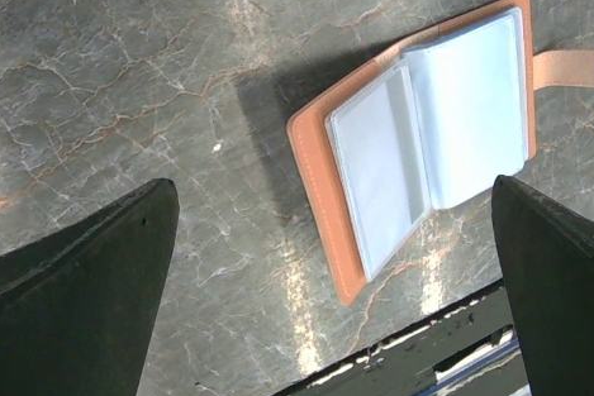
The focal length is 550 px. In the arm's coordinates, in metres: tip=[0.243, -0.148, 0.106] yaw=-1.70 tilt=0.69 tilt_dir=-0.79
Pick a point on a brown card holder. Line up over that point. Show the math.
Brown card holder: pixel (566, 68)
Where the gripper would land: (227, 89)
Gap right in the image ≈ 0.190 m
Gap up in the image ≈ -0.012 m (as if seen from straight overhead; perspective puts the point's pixel above the landing spot)
Image right, in the arm's axes = (cos(yaw), sin(yaw)) = (cos(-1.70), sin(-1.70)) = (-0.129, -0.992)
Image up, in the arm's axes = (-sin(yaw), cos(yaw)) = (0.992, -0.129)
Move = gap right · image right + gap up · image up = 0.190 · (-0.129, -0.992) + (-0.012) · (0.992, -0.129) = (-0.036, -0.187) m
New position = tip + move = (0.243, -0.148) + (-0.036, -0.187) = (0.207, -0.335) m
Distance to move = √((-0.036)² + (-0.187)²) = 0.190 m
Lined up to begin with (within 0.02 m)? 0.190 ≥ 0.02, so no
